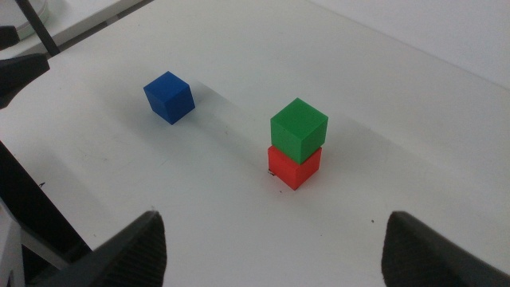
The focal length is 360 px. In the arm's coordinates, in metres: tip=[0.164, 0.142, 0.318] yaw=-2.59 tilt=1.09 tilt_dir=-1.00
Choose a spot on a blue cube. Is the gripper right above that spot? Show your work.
Blue cube: at (169, 98)
Where the gripper would land: below the picture
Error right in the picture ≈ -0.142 m
Error up in the picture ≈ 0.350 m
Picture right, in the arm's axes = (cos(yaw), sin(yaw)) = (cos(-2.59), sin(-2.59)) = (-0.852, -0.524)
Picture up, in the arm's axes = (-sin(yaw), cos(yaw)) = (0.524, -0.852)
Move = error right · picture right + error up · picture up = -0.142 · (-0.852, -0.524) + 0.350 · (0.524, -0.852) = (0.304, -0.224) m
Goal = tip + move = (0.164, 0.142) + (0.304, -0.224) = (0.468, -0.082) m
Distance to move = √(0.304² + (-0.224)²) = 0.378 m
Lined up (within 0.02 m)? 0.378 ≥ 0.02, so no
